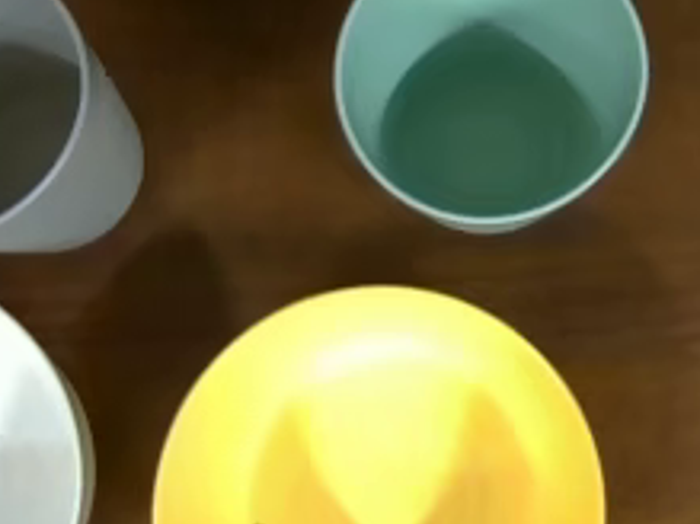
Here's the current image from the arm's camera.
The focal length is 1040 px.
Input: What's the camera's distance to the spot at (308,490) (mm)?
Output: 325 mm
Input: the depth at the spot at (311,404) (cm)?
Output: 32.8 cm
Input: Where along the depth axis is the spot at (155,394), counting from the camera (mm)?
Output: 338 mm
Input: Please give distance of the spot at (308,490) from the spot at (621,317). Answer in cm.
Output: 11.1 cm
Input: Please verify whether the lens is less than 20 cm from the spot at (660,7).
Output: No
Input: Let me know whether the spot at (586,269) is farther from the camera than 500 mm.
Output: No
